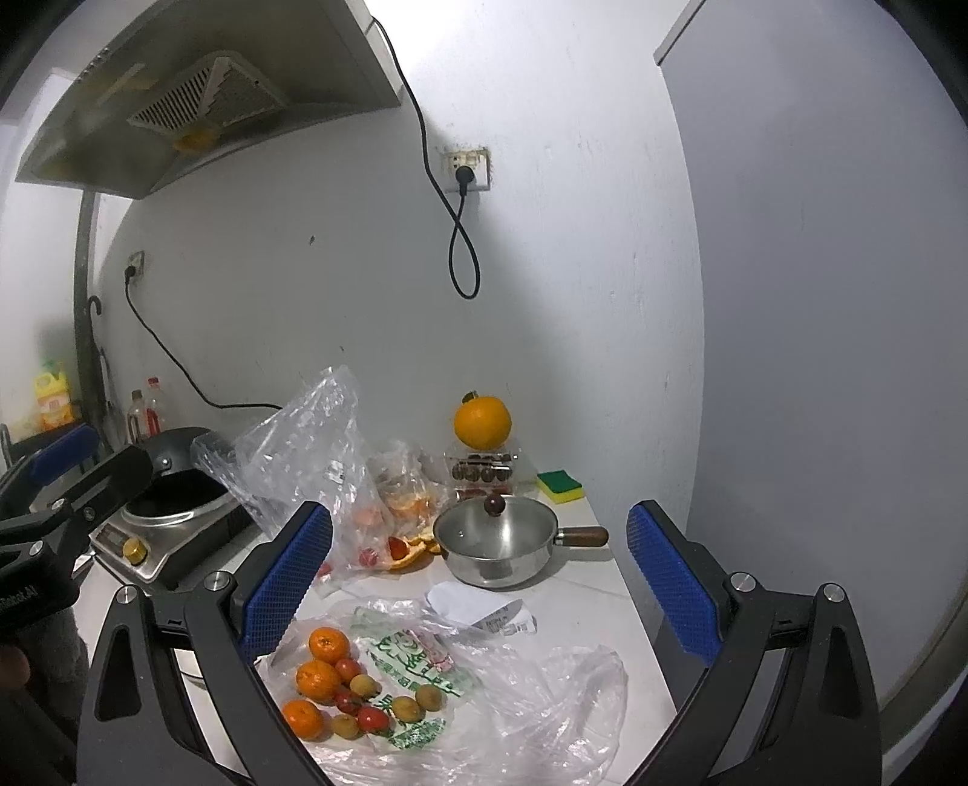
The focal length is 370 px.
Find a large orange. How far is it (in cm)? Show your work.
Pixel: (483, 422)
Edges: (453, 415), (510, 430)
Apparent span = sqrt((510 - 453)**2 + (430 - 415)**2) = 59 px
Real span ~ 9.7 cm
Distance = focal length * real span / apparent span = 370 * 9.7 / 59 = 60.8 cm
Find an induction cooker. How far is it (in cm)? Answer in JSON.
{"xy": [176, 502], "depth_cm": 44.7}
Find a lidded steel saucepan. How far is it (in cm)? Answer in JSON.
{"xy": [497, 542], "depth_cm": 49.5}
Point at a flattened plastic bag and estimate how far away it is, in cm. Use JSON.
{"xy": [424, 672], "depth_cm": 29.9}
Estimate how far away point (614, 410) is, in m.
0.71
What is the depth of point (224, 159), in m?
0.64
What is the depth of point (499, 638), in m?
0.33
